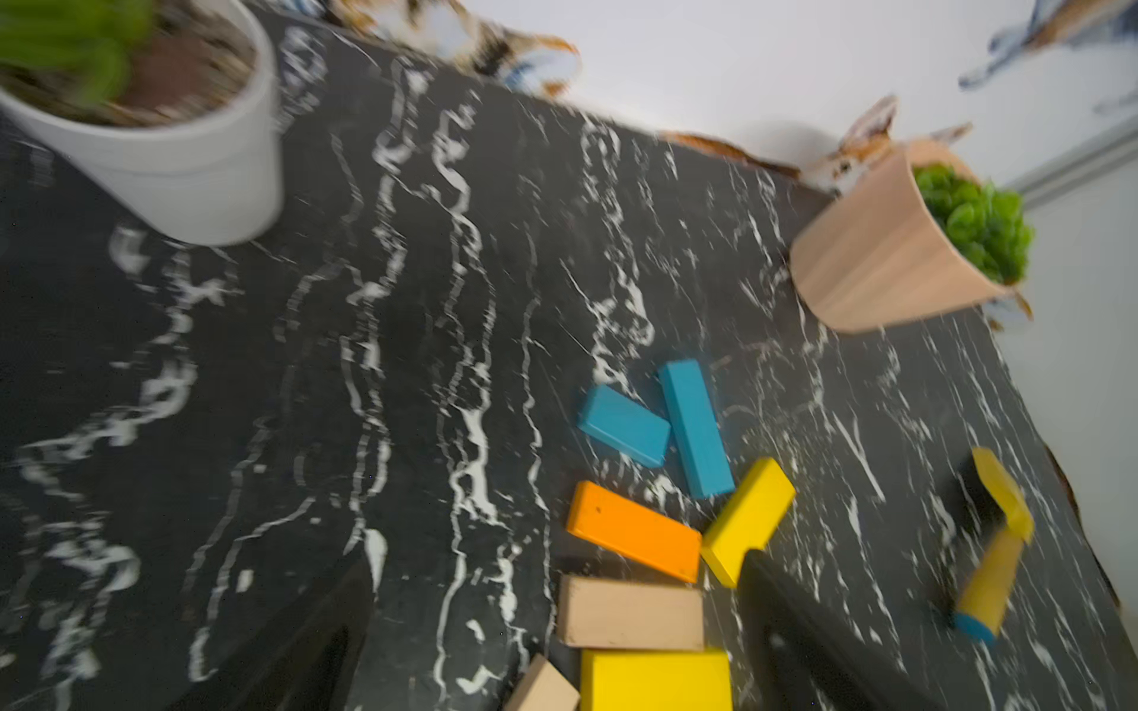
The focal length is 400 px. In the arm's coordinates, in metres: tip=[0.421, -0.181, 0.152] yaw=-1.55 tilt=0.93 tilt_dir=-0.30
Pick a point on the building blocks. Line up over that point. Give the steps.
Building blocks: at (633, 533)
Spot straight below the gripper: (453, 544)
Error right in the image ≈ 0.105 m
Error up in the image ≈ 0.005 m
Image right, in the arm's axes = (cos(yaw), sin(yaw)) = (cos(-1.55), sin(-1.55)) = (0.021, -1.000)
Image up, in the arm's axes = (-sin(yaw), cos(yaw)) = (1.000, 0.021)
Move = error right · image right + error up · image up = 0.105 · (0.021, -1.000) + 0.005 · (1.000, 0.021) = (0.007, -0.105) m
Target = tip + move = (0.421, -0.181) + (0.007, -0.105) = (0.428, -0.286) m
Distance to move = √(0.007² + (-0.105)²) = 0.105 m
Lined up already (within 0.02 m)? 0.105 ≥ 0.02, so no
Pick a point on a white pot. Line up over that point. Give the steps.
White pot: at (167, 167)
Spot straight below the gripper: (453, 544)
Error right in the image ≈ -0.137 m
Error up in the image ≈ 0.133 m
Image right, in the arm's axes = (cos(yaw), sin(yaw)) = (cos(-1.55), sin(-1.55)) = (0.021, -1.000)
Image up, in the arm's axes = (-sin(yaw), cos(yaw)) = (1.000, 0.021)
Move = error right · image right + error up · image up = -0.137 · (0.021, -1.000) + 0.133 · (1.000, 0.021) = (0.130, 0.140) m
Target = tip + move = (0.421, -0.181) + (0.130, 0.140) = (0.551, -0.041) m
Distance to move = √(0.130² + 0.140²) = 0.191 m
Lined up already (within 0.02 m)? 0.191 ≥ 0.02, so no
